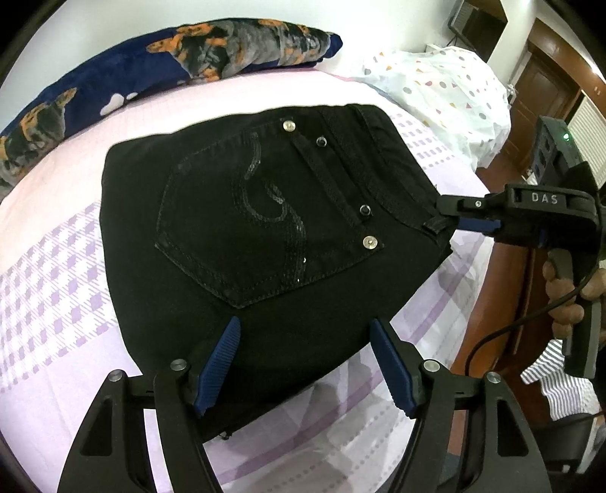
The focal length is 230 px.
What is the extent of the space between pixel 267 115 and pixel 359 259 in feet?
0.448

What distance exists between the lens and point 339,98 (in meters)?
0.371

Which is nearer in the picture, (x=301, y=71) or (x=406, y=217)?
(x=406, y=217)

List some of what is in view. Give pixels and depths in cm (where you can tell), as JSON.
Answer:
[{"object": "bed", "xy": [56, 303]}, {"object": "black pants", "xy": [266, 235], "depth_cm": 14.2}]

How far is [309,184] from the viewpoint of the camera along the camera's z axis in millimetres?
162

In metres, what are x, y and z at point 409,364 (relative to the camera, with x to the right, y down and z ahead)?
(0.040, 0.040, 0.073)

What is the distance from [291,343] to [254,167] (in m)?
0.117

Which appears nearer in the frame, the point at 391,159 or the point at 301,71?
the point at 391,159

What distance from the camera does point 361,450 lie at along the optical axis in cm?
11.2

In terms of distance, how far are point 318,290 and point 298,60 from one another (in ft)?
1.776

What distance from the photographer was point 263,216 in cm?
14.5

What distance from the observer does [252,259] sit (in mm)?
136

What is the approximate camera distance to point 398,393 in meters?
0.069

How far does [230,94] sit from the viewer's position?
0.303 m

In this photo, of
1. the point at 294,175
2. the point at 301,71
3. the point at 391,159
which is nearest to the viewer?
the point at 294,175

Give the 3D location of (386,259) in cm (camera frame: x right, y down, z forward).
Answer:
(5.7, 0.3, 15.3)

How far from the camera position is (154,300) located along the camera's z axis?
0.115 metres

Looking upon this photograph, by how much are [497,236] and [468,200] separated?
70 mm
